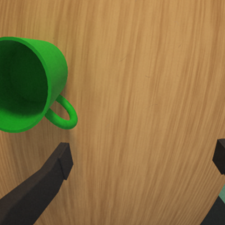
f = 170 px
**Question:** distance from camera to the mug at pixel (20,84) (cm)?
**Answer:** Depth: 22.4 cm.

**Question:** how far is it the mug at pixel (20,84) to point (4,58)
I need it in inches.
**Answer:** Estimated: 1.9 in.

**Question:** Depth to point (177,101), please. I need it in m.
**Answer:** Somewhere near 0.262 m.

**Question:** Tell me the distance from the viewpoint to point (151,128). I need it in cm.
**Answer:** 27.4 cm from the camera.

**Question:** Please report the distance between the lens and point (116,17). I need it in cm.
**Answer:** Depth: 21.0 cm.

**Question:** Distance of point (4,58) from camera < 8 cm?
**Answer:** No

